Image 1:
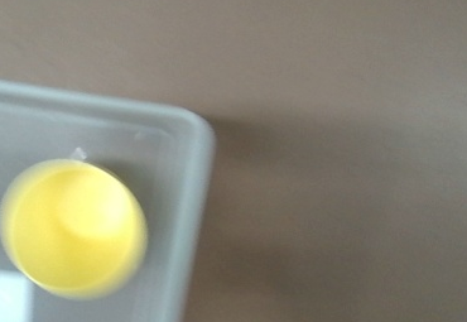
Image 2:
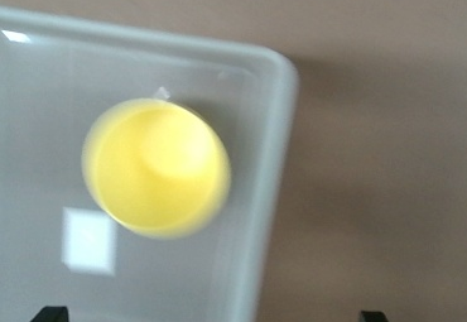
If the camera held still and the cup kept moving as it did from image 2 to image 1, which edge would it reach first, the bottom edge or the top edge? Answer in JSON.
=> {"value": "the bottom edge"}
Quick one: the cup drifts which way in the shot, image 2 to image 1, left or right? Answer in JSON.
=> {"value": "left"}
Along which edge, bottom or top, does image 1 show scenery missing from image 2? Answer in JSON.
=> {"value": "top"}
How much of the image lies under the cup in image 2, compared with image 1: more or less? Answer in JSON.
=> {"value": "more"}
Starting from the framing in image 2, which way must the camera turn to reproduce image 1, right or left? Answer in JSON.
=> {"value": "right"}
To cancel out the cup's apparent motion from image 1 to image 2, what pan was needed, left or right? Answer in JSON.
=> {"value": "right"}
